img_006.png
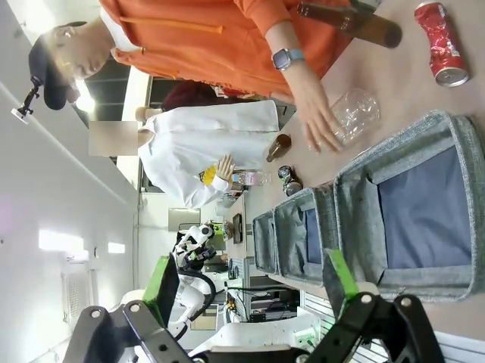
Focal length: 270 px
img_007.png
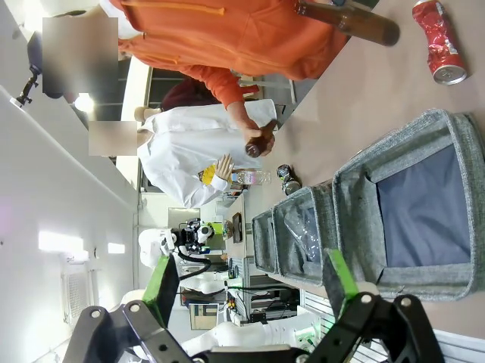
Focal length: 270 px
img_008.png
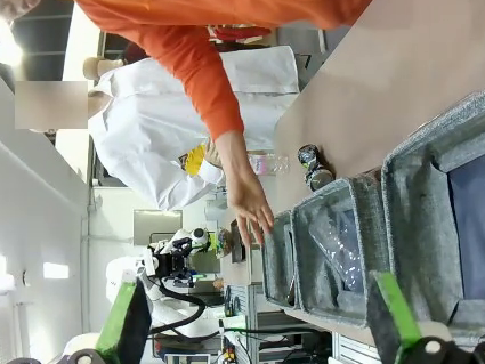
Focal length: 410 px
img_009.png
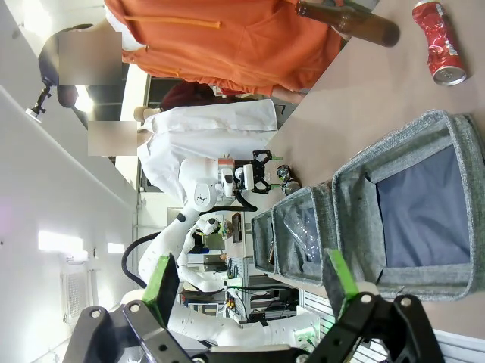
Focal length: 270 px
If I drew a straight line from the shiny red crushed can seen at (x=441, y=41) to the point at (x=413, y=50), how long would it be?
0.10 m.
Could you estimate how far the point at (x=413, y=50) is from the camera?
0.35 m.
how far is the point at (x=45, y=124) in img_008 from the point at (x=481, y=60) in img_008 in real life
1.41 m.
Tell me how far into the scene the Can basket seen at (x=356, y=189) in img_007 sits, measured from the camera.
0.49 m.
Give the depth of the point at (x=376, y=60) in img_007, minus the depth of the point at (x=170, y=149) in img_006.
-0.81 m.
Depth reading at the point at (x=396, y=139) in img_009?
0.33 m.
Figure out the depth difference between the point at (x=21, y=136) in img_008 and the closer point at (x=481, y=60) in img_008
3.09 m.
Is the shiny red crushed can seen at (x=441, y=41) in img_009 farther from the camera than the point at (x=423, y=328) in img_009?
Yep.
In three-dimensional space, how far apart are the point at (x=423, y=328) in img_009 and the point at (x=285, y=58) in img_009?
0.70 m.
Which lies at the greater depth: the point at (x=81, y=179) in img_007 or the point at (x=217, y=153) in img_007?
The point at (x=81, y=179) in img_007.
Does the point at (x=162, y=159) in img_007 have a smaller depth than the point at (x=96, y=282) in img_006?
Yep.
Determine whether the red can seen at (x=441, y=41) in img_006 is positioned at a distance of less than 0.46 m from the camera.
Yep.
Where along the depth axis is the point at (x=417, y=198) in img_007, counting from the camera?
0.37 m.
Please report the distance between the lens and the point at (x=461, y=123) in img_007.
0.23 m.
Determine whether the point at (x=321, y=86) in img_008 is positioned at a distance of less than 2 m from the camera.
Yep.
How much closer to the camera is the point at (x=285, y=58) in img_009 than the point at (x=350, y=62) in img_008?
0.11 m.
